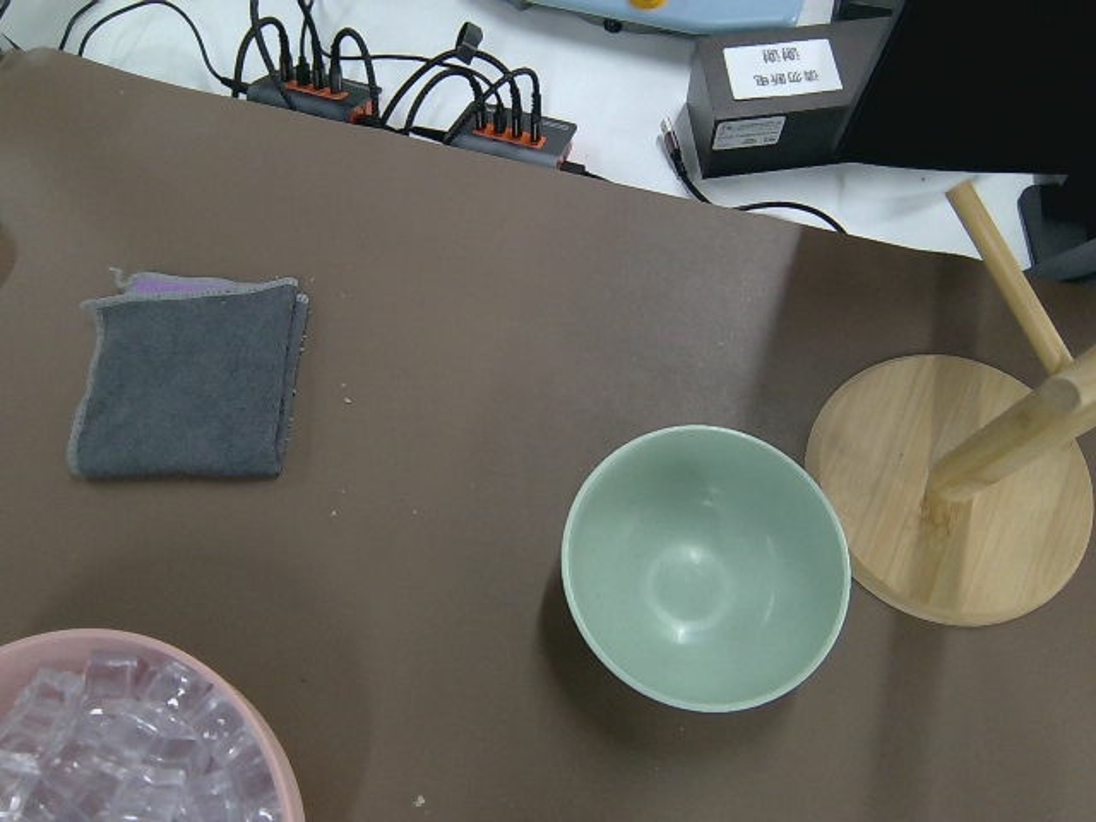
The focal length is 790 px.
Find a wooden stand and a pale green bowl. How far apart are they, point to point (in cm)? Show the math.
Wooden stand: at (949, 466), depth ≈ 40.4 cm
Pale green bowl: at (706, 552), depth ≈ 41.7 cm
Gap across the image ≈ 13.0 cm
Depth gap = 41.7 − 40.4 = 1.3 cm
Total distance = √(gap across the image² + depth gap²) = √(13.0² + 1.3²) = 13.1 cm
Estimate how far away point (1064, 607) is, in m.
0.41
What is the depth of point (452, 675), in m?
0.41
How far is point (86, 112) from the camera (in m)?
0.56
